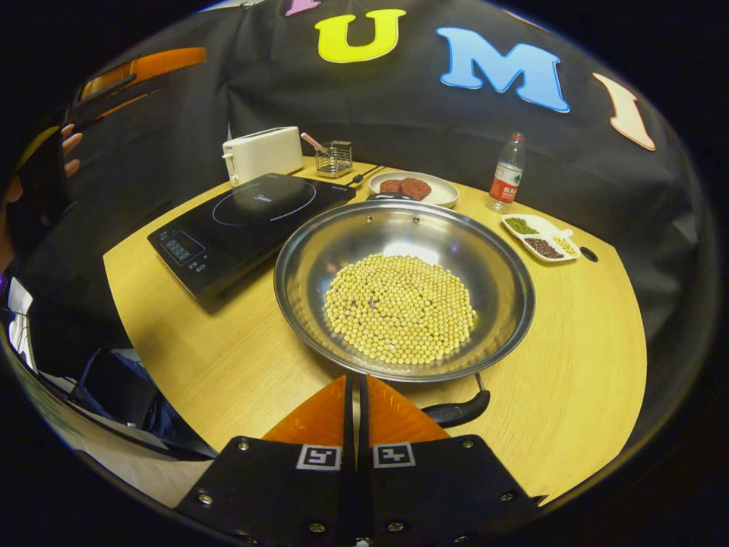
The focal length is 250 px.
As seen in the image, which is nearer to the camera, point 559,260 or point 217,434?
point 217,434

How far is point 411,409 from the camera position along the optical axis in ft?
0.329

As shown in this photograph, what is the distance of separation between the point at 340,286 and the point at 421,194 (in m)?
0.360

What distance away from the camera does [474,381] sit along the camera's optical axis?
0.205 metres

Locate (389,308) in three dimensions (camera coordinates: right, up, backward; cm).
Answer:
(2.7, -4.3, -26.2)

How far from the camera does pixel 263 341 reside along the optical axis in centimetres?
23.5

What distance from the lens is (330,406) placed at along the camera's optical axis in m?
0.104

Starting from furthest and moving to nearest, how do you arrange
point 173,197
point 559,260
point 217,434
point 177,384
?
point 173,197
point 559,260
point 177,384
point 217,434

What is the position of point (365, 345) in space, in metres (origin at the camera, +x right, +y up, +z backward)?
(0.002, -0.079, -0.228)

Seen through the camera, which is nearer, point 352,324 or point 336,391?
point 336,391

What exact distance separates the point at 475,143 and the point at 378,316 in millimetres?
604

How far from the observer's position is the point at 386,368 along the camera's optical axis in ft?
0.672

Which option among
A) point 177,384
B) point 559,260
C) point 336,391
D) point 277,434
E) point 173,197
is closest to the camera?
point 277,434

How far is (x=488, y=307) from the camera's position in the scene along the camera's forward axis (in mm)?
245

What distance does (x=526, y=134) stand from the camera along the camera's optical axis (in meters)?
0.424

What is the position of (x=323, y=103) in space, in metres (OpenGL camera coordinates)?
(-0.125, 0.648, -0.622)

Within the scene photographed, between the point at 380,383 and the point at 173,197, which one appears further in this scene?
the point at 173,197

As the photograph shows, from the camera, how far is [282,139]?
1.744 ft

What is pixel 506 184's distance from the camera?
0.444 metres

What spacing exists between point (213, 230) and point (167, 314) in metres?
0.160

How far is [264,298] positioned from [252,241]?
89mm

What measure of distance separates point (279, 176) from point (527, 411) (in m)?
0.637

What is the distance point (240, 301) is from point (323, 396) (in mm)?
211
